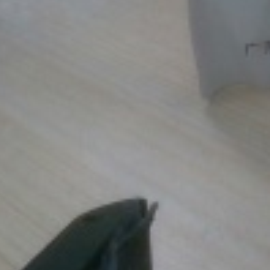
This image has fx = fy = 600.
[request] What's the distance to the spot at pixel (96,107) from the camera position?
[reply] 20.9 cm
[request] From this vantage point, how far off is the spot at pixel (181,257)?
[reply] 16.0 cm
[request] Range to the spot at pixel (61,208)?
[reply] 18.4 cm
[request] Camera distance of the spot at pixel (200,3)?
[reply] 17.1 cm
[request] What's the camera's distance to the spot at pixel (110,61)?
[reply] 22.4 cm
[request] Looking at this photo, what's the depth of the spot at pixel (176,167)?
[reply] 18.2 cm
[request] Camera-to-spot at pixel (211,33) range?
[reply] 17.7 cm
